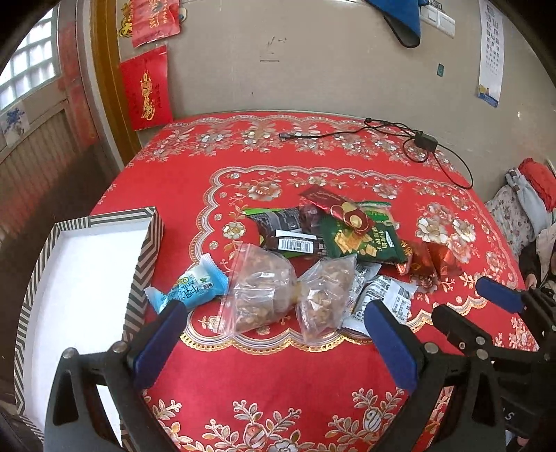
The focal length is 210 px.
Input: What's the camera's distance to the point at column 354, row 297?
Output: 19 cm.
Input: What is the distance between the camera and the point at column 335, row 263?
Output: 17 cm.
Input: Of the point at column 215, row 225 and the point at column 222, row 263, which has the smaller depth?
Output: The point at column 222, row 263.
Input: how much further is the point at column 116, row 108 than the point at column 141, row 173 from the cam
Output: 8 cm.
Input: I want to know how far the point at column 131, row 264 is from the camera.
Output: 21 cm.
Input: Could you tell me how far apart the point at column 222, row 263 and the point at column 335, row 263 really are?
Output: 12 cm.
